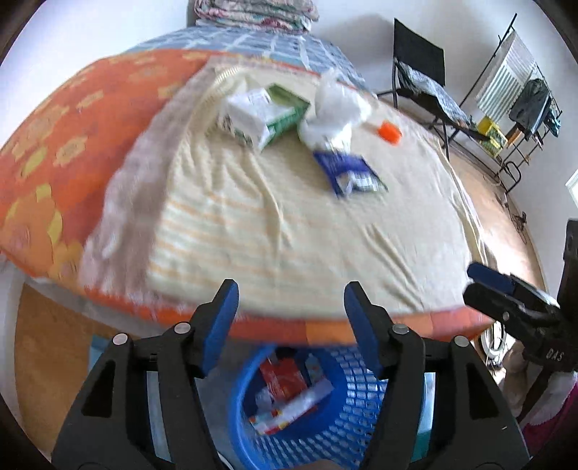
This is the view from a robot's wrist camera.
Input: Please report the distance between the lens and the spot at pixel (135,117).
Output: 23.9cm
Input: the depth at the spot at pixel (247,252)?
Output: 18.2cm
Input: Would the spot at pixel (472,163) be more than 300cm from the camera in this shot? Answer yes or no.
Output: no
Input: Which object, the spot at pixel (142,289) or the spot at pixel (178,336), has more distance to the camera?
Output: the spot at pixel (142,289)
Input: How far does the spot at pixel (336,384) lie from the point of view of this shot?
Output: 37.5cm
